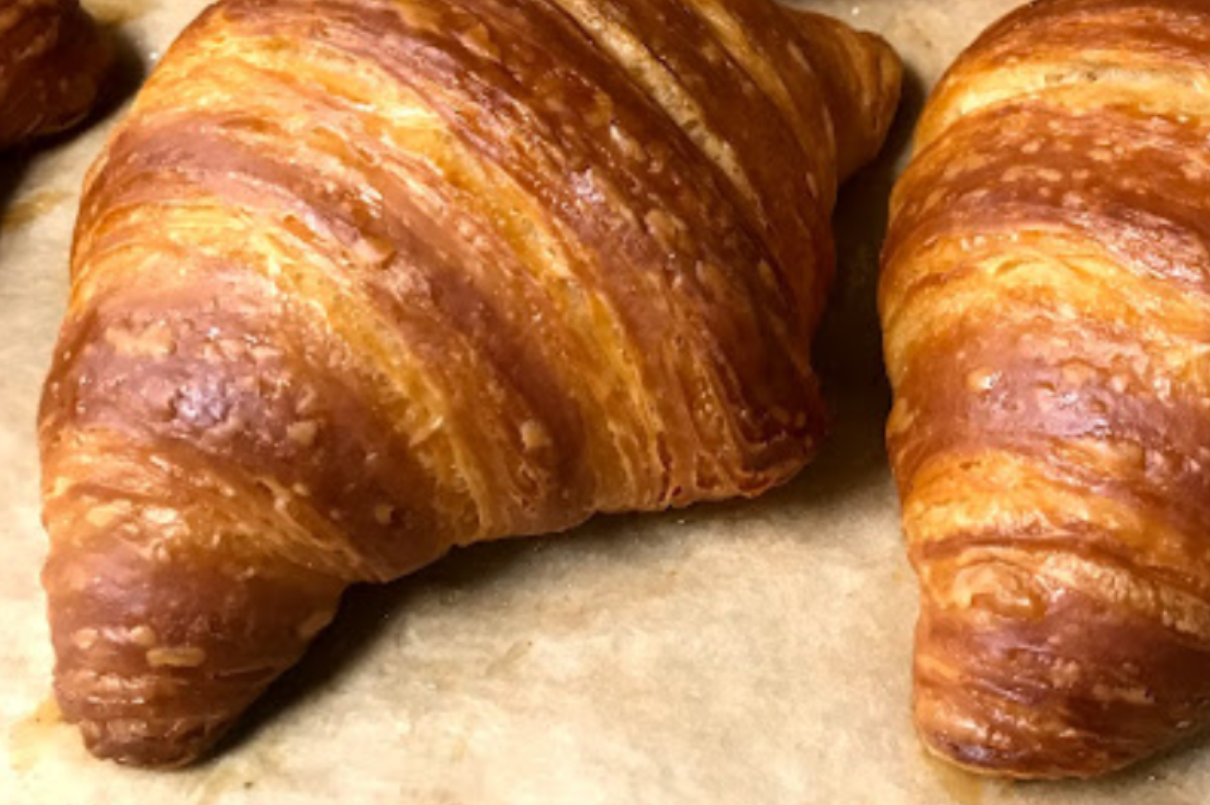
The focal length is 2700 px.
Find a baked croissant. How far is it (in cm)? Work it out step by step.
Position in the image: (424, 292)
Edge pixels: (47, 579), (821, 17)
Size in the image = √((821 − 47)² + (579 − 17)²) = 957 px
Real size ≈ 12.5 cm
Distance from the camera = focal length × real size / size in the image = 2700 × 12.5 / 957 = 35.3 cm
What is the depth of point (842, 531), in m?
0.382
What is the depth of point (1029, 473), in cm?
34.2
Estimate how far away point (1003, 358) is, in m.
0.348
